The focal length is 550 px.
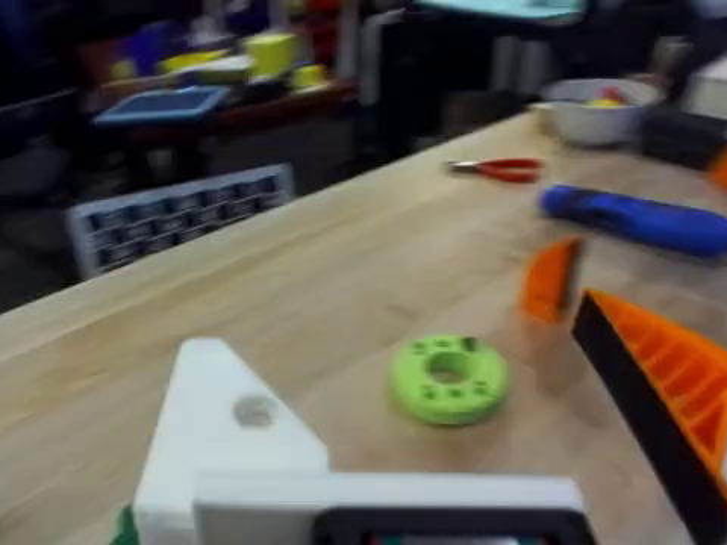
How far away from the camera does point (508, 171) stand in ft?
2.575

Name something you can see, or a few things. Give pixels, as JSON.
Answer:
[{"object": "bare white holder", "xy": [221, 439]}]

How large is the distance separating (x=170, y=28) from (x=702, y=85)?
1.901m

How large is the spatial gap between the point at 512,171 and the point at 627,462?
18.84 inches

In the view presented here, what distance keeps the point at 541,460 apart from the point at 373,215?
15.60 inches

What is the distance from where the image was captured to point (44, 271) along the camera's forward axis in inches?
92.66

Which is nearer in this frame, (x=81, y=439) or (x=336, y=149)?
(x=81, y=439)

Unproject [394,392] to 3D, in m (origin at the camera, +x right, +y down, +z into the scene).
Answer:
(0.024, 0.096, 0.442)

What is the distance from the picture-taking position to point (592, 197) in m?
0.652

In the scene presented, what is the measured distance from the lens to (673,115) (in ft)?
2.607

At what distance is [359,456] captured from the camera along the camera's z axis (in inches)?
15.69

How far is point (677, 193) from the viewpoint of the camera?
726 mm

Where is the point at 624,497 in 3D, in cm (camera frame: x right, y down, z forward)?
(16.8, 14.5, 36.8)

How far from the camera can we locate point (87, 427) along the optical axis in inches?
16.96

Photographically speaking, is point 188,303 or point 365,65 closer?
point 188,303

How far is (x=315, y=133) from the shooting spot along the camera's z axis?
363.2cm

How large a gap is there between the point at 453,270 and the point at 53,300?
0.439 m

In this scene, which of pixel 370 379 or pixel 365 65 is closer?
pixel 370 379
